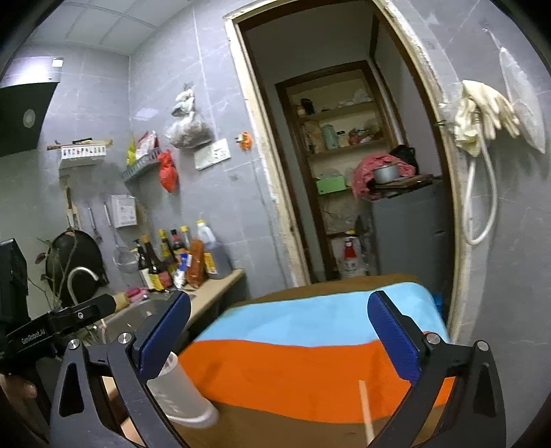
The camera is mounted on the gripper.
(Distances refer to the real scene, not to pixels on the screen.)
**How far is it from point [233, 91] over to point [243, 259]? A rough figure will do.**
71 centimetres

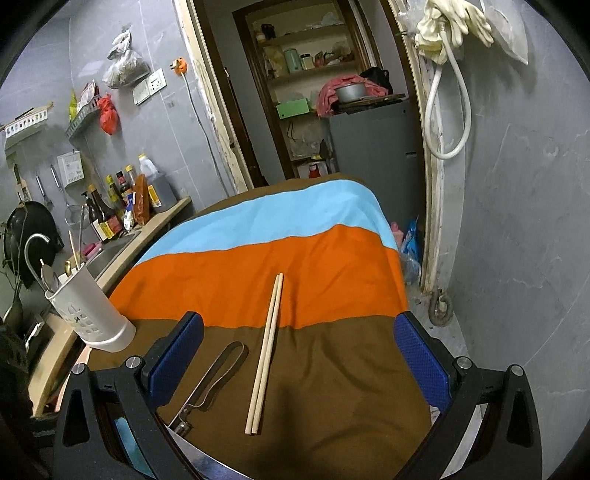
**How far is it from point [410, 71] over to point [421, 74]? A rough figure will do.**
6 centimetres

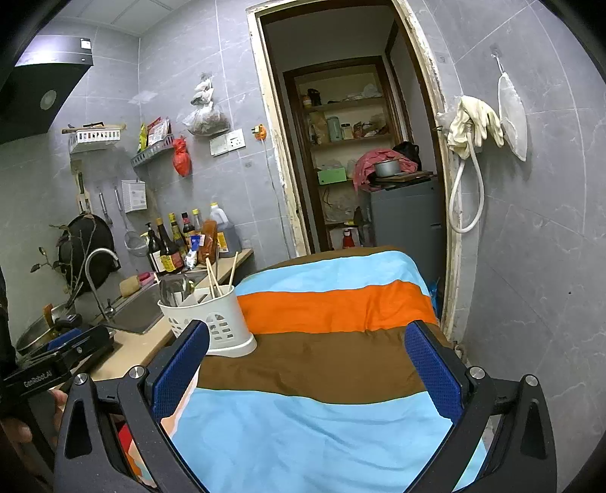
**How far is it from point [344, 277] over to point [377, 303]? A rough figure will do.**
15 centimetres

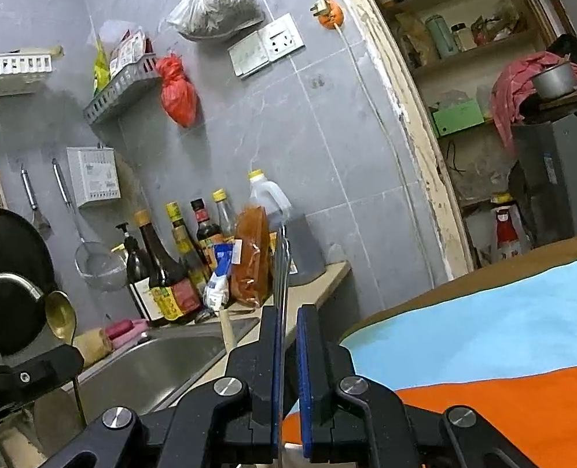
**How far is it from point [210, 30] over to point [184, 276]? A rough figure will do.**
55 centimetres

